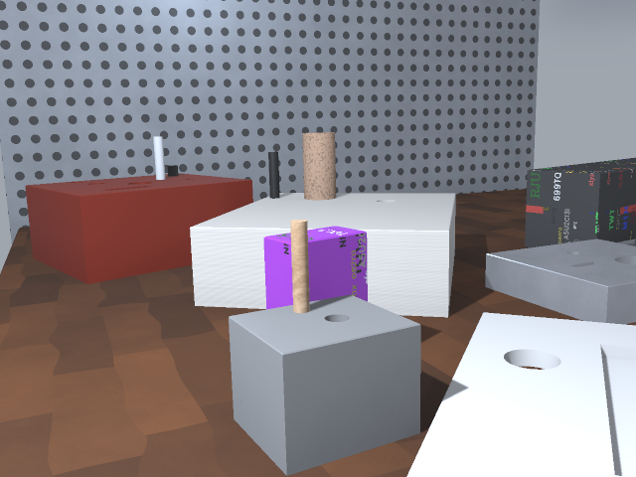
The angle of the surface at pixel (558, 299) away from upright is 0°.
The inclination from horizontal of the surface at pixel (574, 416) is 0°.
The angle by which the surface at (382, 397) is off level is 90°.
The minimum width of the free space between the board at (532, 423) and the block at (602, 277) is 2 cm.
